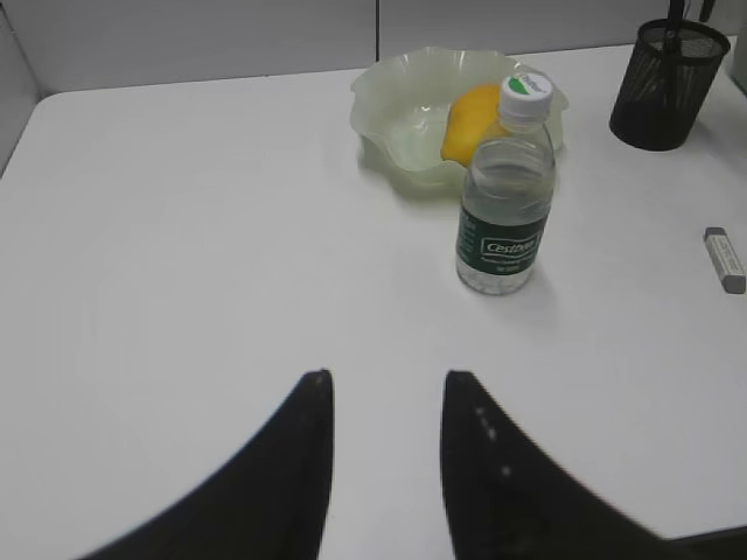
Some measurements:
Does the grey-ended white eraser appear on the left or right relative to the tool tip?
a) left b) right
b
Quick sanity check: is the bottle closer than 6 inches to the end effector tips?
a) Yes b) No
b
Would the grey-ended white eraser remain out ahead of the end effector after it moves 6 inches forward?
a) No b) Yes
b
